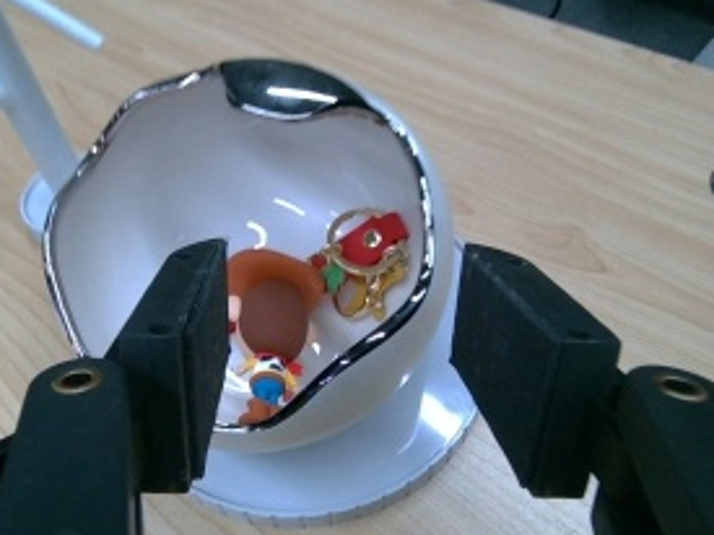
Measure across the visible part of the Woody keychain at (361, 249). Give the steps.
Physical span ≈ 4.4 cm
Edges: (352, 316), (367, 208)
Apparent span = √((367 - 352)² + (316 - 208)²) = 109 px
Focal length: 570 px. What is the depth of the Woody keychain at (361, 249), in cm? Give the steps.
Distance from the camera = focal length · physical span / apparent span = 570 · 4.4 / 109 = 23.0 cm
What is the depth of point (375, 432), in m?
0.213
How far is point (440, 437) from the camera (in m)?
0.210
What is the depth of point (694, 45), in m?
1.348
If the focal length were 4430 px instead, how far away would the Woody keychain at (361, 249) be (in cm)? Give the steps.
Distance from the camera = focal length · physical span / apparent span = 4430 · 4.4 / 109 = 178.8 cm
